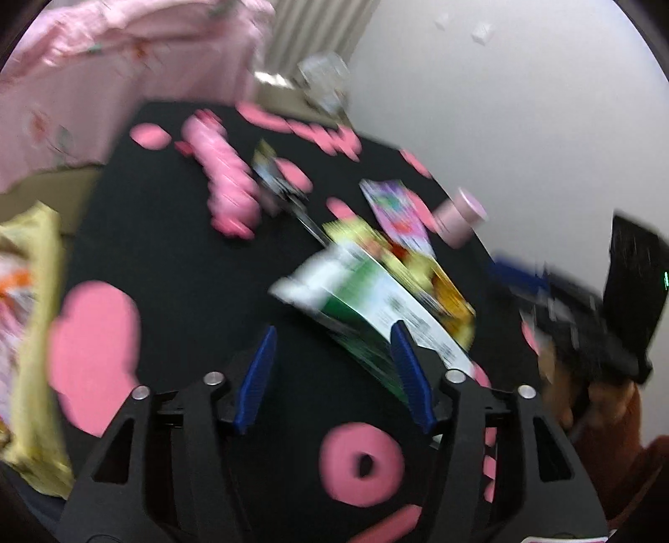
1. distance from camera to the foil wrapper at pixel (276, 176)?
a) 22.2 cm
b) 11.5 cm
a)
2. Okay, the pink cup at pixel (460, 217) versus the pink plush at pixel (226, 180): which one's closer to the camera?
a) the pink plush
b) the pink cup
a)
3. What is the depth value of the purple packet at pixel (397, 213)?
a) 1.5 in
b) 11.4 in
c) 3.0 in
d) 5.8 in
b)
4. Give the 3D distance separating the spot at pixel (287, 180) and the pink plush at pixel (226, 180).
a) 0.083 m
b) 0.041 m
a)
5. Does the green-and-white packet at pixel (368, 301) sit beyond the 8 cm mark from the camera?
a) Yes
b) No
a)
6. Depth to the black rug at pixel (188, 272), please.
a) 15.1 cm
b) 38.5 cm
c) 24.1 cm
a)
